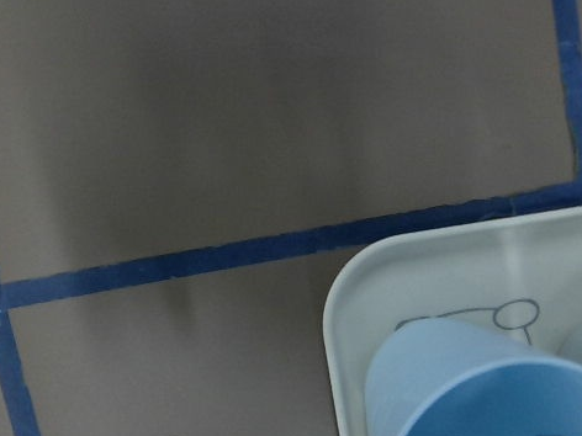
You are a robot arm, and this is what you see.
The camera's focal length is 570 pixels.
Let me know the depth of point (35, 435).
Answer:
22.3 centimetres
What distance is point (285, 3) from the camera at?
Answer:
21.5 centimetres
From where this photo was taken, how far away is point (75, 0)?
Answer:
21.1 centimetres
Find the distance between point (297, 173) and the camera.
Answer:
21.9 centimetres
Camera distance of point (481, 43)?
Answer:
21.9 centimetres
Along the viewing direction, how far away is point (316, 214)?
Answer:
22.0 centimetres
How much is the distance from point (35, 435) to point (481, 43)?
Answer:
23.0 centimetres
